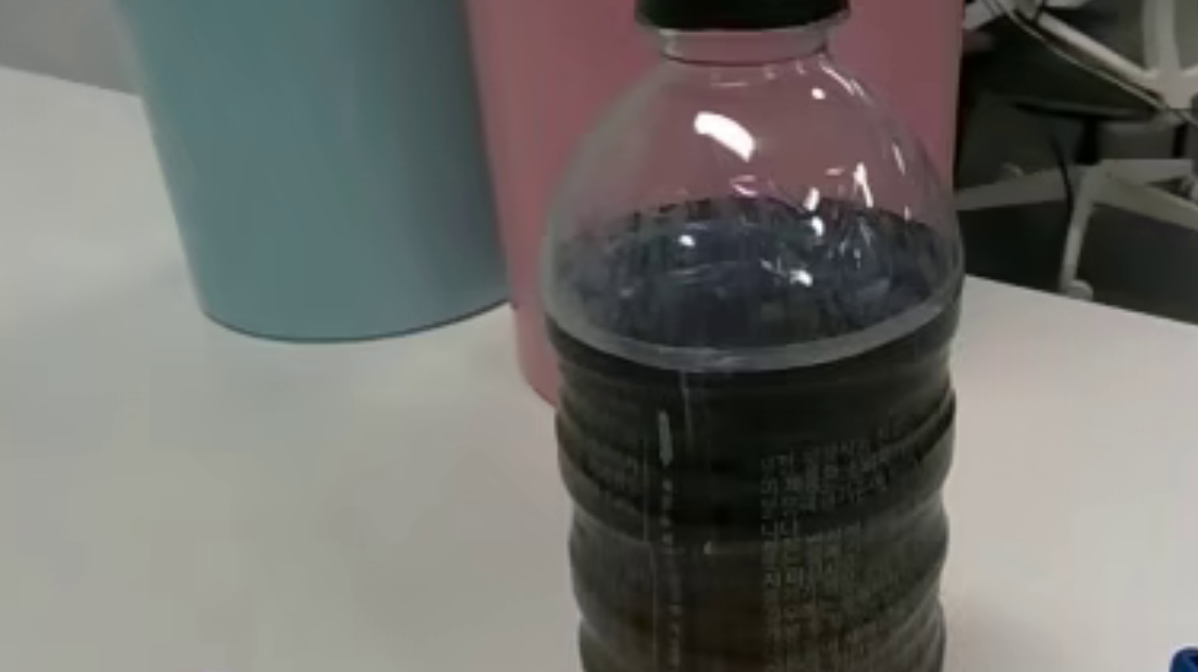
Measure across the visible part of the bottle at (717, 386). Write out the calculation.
True span ≈ 6.1 cm
Endpoints: (562, 386), (947, 386)
Span in pixels = 947 - 562 = 385 px
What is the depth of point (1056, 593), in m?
0.314
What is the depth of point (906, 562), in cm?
20.5
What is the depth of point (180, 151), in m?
0.441
